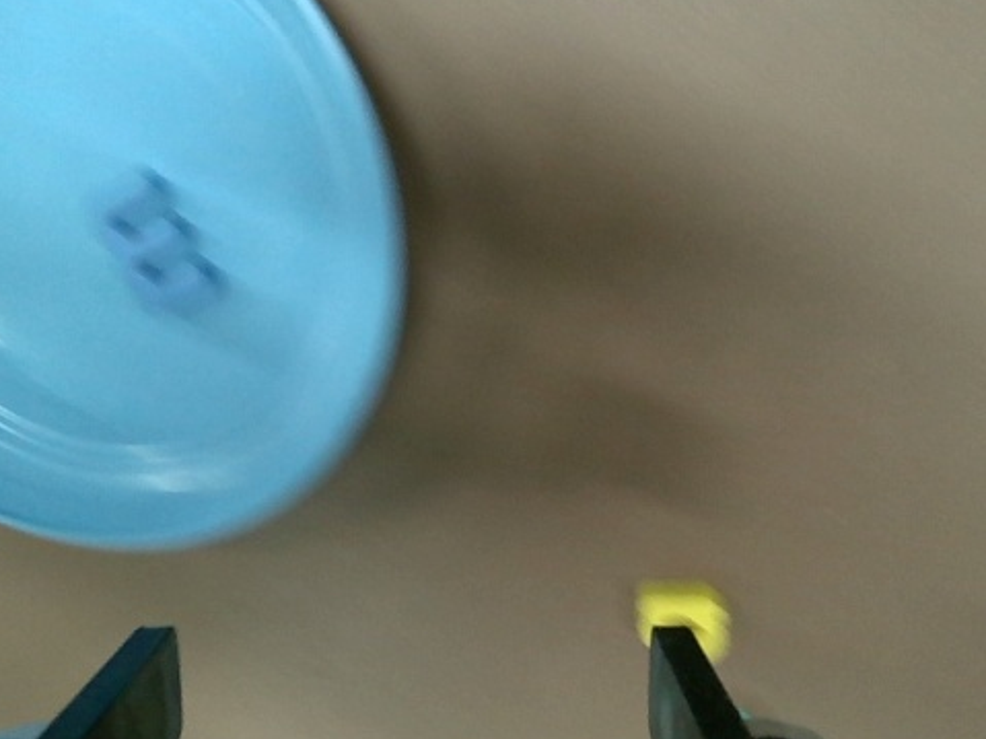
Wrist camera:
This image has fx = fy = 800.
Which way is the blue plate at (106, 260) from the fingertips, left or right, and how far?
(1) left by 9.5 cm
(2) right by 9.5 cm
(1) left by 9.5 cm
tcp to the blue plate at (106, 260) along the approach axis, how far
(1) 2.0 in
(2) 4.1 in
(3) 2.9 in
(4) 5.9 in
(3) 2.9 in
